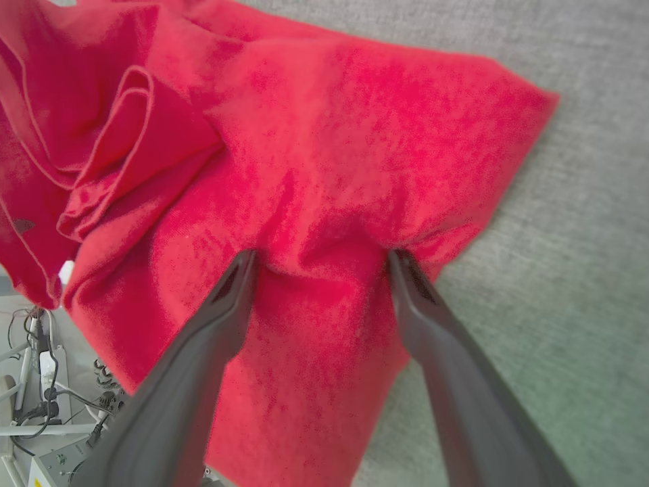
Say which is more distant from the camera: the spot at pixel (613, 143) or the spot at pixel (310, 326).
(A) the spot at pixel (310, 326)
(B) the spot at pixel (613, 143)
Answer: A
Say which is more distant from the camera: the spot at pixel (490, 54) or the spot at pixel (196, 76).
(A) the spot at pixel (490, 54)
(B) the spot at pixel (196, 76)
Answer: B
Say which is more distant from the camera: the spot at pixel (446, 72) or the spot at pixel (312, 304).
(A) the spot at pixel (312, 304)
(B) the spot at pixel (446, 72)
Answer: A
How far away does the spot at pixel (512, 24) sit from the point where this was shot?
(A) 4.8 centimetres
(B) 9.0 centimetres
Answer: B
